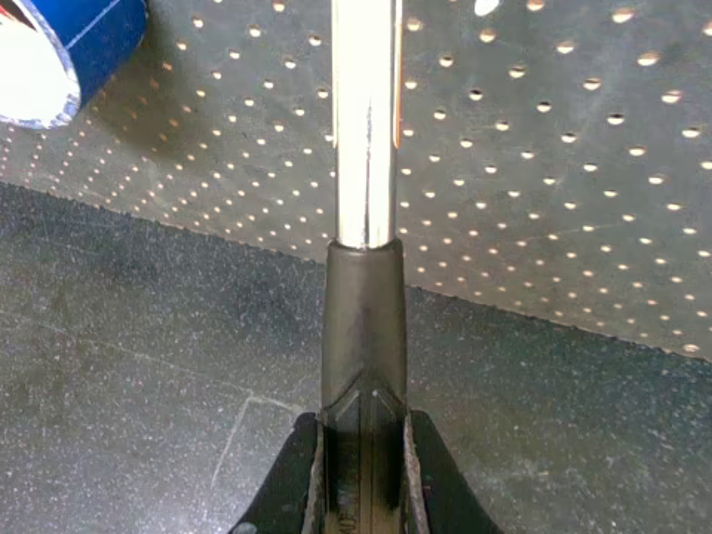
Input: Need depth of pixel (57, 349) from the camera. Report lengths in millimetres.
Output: 367 mm.
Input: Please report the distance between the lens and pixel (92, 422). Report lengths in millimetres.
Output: 340 mm.
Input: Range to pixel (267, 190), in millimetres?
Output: The depth is 329 mm.
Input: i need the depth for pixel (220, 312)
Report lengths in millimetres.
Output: Maybe 370 mm.
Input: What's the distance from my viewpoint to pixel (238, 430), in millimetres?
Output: Estimated at 330 mm.
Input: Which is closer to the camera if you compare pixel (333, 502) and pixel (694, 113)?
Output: Pixel (333, 502).
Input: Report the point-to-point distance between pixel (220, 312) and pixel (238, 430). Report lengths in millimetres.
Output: Somewhere around 90 mm.
